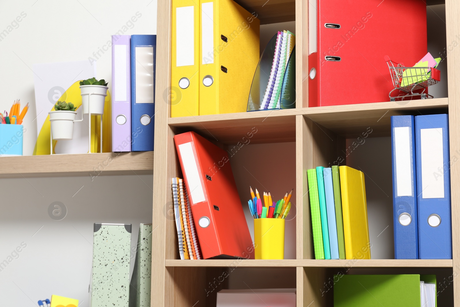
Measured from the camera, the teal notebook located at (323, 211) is 1.52 m away.
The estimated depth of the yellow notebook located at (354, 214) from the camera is 1.54 m.
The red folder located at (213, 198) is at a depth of 1.64 m.
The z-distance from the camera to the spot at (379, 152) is 1.81 m.
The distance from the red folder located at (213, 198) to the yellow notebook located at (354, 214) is 0.33 m.
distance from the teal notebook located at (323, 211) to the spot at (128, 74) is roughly 0.62 m
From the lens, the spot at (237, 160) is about 1.95 m away.
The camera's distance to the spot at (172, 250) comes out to 1.61 m.
